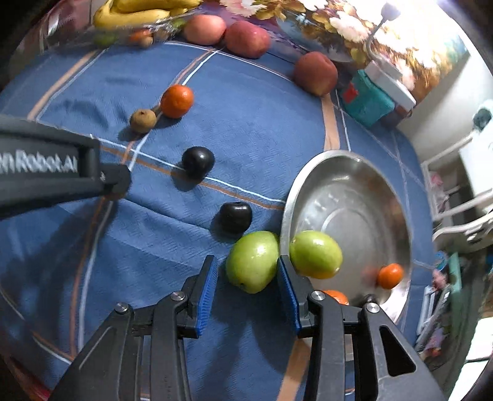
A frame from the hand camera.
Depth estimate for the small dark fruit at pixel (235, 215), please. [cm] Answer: 14.2 centimeters.
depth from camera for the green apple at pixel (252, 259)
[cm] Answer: 11.8 centimeters.
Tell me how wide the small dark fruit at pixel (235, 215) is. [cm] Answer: 2.6 centimeters.
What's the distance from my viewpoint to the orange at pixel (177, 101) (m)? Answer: 0.147 meters.
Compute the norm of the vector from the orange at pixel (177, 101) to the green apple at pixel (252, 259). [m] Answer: 0.153 meters.
